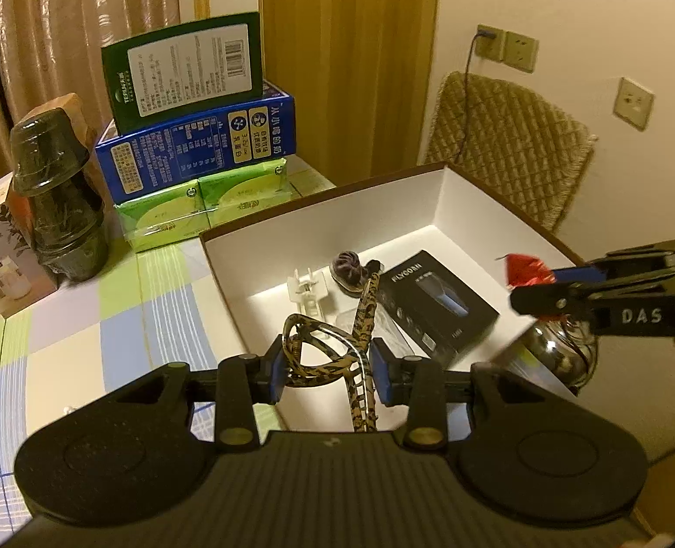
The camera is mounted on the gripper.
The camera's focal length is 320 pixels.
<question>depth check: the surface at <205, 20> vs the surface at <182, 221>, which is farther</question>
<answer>The surface at <182, 221>.</answer>
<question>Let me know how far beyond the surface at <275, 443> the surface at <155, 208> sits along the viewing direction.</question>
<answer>Approx. 0.325 meters.</answer>
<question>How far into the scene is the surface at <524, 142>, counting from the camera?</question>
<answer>Approx. 0.574 meters.</answer>
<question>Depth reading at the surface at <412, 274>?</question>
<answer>Approx. 0.348 meters.</answer>
